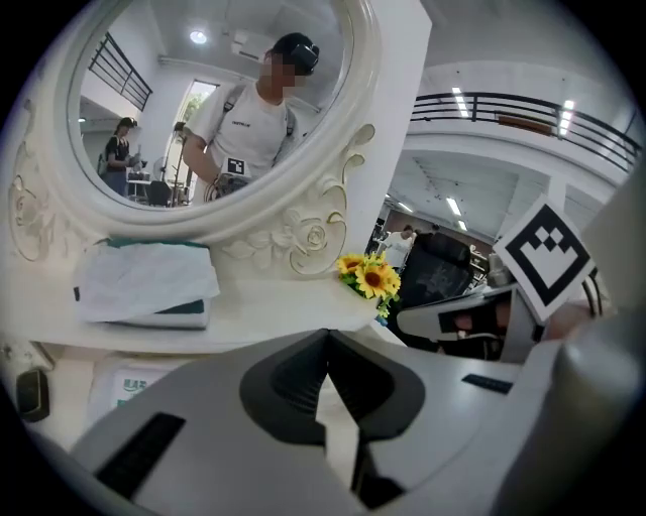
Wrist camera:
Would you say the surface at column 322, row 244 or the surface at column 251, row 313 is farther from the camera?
the surface at column 322, row 244
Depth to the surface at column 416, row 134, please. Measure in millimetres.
1871mm
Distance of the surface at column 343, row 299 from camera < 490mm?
yes
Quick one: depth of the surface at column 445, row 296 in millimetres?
954mm
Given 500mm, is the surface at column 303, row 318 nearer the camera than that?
yes
